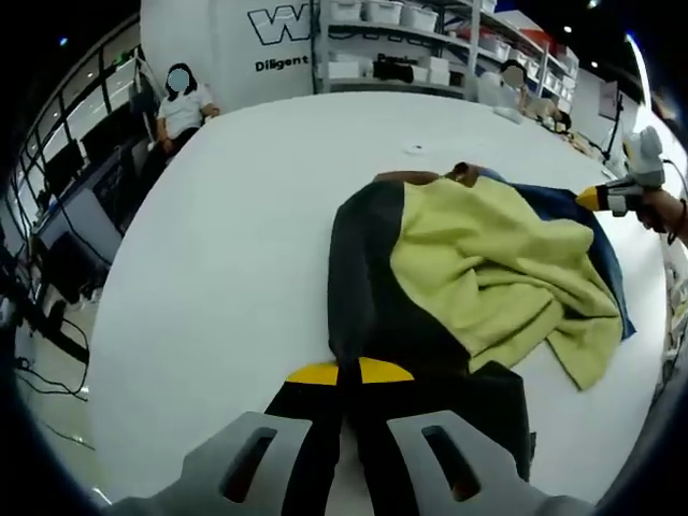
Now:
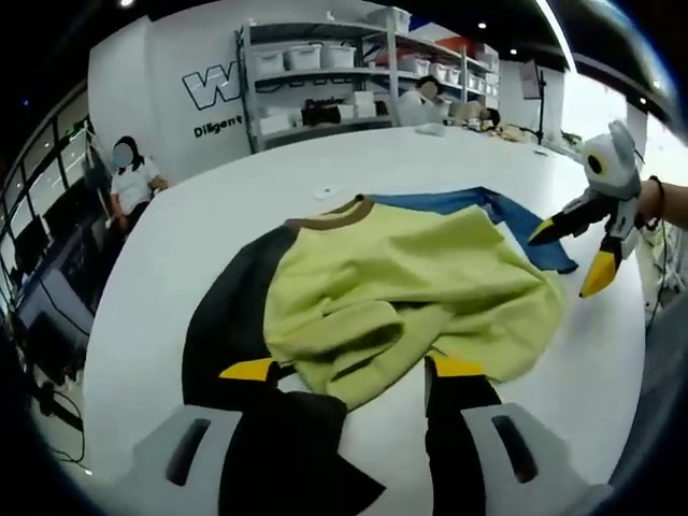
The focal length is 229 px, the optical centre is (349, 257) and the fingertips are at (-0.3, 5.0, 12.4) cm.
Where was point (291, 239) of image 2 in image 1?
[399, 194]
